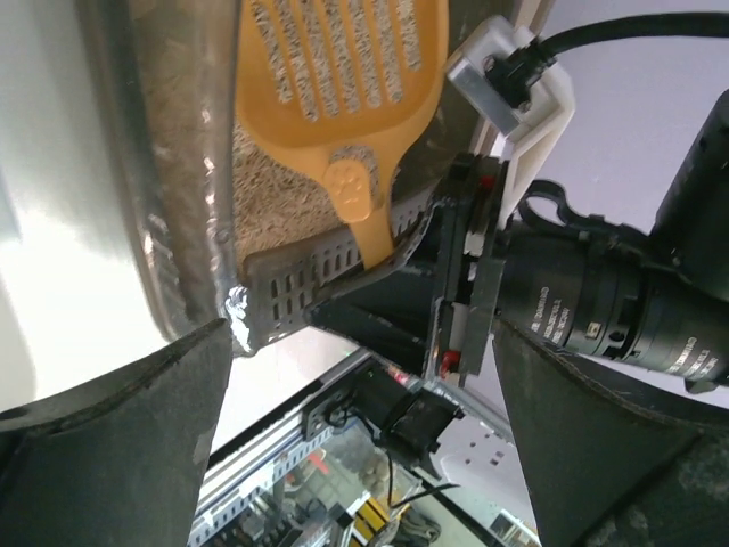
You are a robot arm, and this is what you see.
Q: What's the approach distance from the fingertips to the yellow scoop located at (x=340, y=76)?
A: 11.1cm.
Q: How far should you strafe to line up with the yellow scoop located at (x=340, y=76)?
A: Left 1.0cm.
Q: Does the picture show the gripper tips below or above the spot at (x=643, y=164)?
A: Below.
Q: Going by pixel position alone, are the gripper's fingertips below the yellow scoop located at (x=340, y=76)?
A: Yes.
